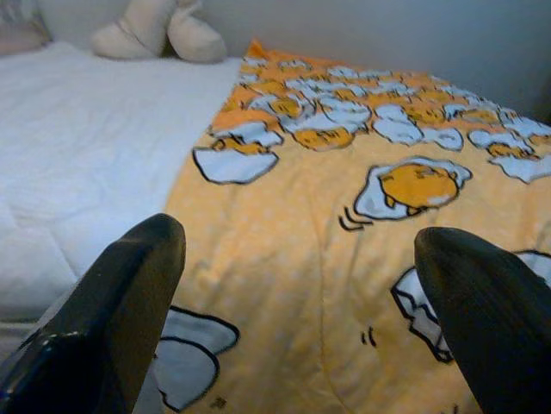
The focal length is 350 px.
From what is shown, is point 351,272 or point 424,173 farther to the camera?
point 424,173

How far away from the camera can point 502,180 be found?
0.569m

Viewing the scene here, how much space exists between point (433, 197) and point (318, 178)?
167mm

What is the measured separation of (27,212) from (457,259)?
0.518m

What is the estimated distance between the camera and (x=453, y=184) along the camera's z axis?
0.546m

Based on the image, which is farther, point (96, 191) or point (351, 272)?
point (96, 191)

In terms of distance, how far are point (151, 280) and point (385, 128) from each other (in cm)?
74.1

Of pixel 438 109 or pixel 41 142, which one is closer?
pixel 41 142

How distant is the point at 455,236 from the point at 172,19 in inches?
54.77

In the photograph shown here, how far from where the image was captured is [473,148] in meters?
0.671

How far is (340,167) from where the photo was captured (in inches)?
22.10

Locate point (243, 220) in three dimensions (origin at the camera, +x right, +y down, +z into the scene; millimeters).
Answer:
(-41, 20, 443)

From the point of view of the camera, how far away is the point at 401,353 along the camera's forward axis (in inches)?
16.38

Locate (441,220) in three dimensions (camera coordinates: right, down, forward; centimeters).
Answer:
(21.9, 2.1, 46.2)

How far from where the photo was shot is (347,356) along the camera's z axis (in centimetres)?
40.9

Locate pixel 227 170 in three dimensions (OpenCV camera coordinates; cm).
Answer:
(-7.4, -5.3, 53.7)

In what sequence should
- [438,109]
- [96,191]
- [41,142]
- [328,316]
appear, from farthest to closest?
[438,109], [41,142], [96,191], [328,316]

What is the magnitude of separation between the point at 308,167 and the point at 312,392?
12.43 inches

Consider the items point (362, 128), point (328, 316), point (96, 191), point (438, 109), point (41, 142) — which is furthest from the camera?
point (438, 109)

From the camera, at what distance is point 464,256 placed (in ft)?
0.262

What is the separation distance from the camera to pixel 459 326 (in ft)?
0.265

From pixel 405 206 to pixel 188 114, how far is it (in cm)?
51.1

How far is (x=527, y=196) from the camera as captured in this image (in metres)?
0.533
